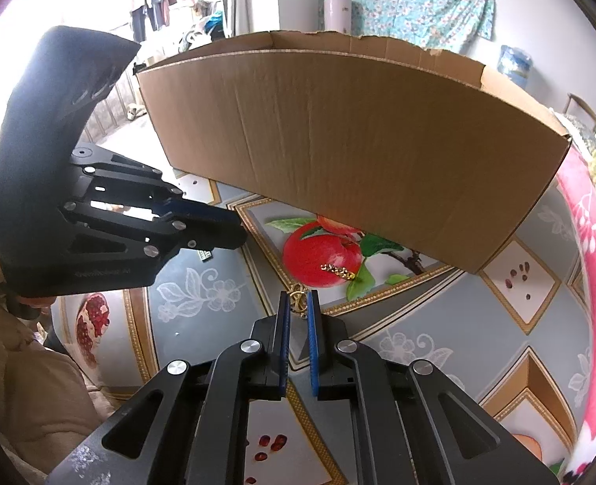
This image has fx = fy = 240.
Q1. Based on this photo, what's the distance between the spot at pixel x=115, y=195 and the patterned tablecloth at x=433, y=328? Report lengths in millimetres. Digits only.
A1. 208

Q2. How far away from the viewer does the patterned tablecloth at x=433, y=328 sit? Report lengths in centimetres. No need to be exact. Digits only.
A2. 12

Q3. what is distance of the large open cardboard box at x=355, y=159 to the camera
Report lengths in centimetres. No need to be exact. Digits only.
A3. 12

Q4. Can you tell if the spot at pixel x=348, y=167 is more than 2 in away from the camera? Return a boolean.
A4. True

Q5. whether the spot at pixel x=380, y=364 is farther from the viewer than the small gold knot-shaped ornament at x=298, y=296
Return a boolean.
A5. False

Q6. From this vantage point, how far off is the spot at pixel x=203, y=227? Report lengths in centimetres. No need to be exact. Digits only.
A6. 13

